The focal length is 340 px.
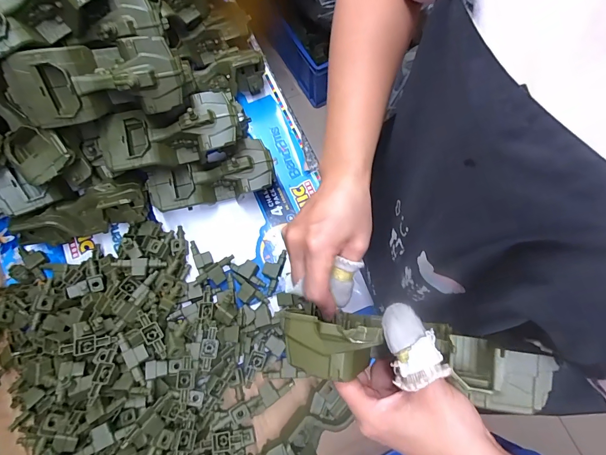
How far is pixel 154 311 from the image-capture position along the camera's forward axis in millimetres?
431

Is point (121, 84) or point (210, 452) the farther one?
point (210, 452)

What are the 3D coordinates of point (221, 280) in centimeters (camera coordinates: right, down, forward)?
(-11.7, 7.6, 48.4)

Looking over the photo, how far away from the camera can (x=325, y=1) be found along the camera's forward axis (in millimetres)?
1052

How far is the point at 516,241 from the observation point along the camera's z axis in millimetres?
171

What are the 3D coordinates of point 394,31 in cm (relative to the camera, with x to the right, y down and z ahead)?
(7.4, -15.9, 27.4)

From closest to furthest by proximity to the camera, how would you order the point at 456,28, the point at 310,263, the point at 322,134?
the point at 456,28 < the point at 310,263 < the point at 322,134

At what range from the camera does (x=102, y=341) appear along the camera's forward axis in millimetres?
408

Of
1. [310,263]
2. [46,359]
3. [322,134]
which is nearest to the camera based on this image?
[310,263]

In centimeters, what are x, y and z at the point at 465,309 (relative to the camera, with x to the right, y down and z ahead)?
(11.8, 5.9, 24.6)

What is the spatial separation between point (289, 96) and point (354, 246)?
1.308 metres

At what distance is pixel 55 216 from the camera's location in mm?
465

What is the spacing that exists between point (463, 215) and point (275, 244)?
348 mm

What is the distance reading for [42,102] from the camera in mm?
372

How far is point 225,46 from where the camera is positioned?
0.521m

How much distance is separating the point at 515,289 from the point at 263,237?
379 millimetres

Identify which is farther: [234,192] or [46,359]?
[234,192]

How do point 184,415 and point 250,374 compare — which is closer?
point 184,415

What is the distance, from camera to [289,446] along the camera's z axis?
38.6cm

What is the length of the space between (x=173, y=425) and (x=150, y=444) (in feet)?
0.101

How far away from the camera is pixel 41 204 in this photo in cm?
44.6

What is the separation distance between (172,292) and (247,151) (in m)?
0.222

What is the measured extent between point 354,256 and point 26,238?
1.564 ft
